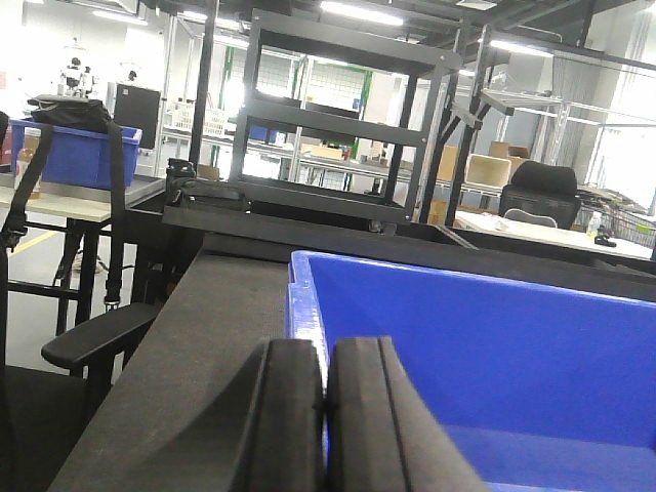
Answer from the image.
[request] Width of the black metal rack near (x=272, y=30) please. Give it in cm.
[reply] 66.9 cm
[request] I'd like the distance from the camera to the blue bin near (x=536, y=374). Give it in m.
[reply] 0.548 m
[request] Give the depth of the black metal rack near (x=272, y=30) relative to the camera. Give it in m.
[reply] 1.708 m
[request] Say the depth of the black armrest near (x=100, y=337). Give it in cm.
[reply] 86.3 cm
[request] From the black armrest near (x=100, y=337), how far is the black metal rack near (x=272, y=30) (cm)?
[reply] 121.2 cm
